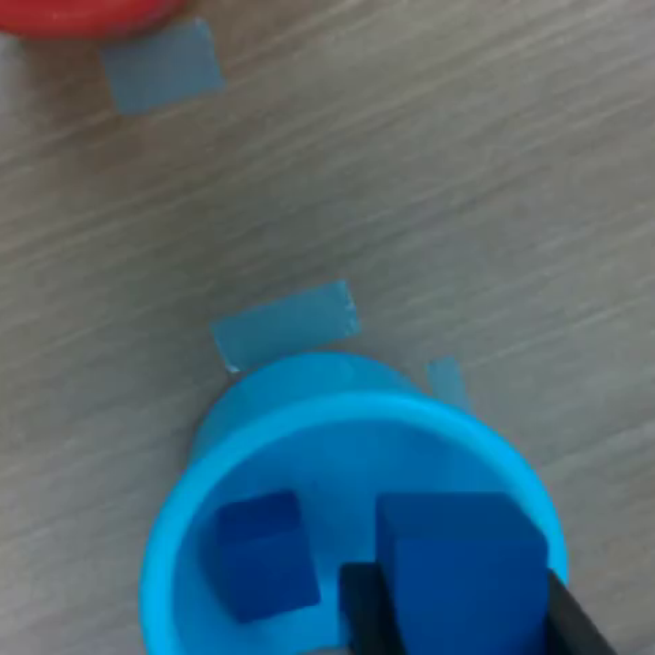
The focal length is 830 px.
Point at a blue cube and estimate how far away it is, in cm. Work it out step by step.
Pixel: (262, 573)
Edge pixels: (245, 501), (272, 614)
Size in pixels = sqrt((272 - 245)^2 + (614 - 501)^2) = 116 px
True size: about 3.4 cm
Depth = focal length * true size / size in pixels = 830 * 3.4 / 116 = 24.3 cm
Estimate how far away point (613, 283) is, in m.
0.260
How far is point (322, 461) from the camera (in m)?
0.261
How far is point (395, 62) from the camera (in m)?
0.241
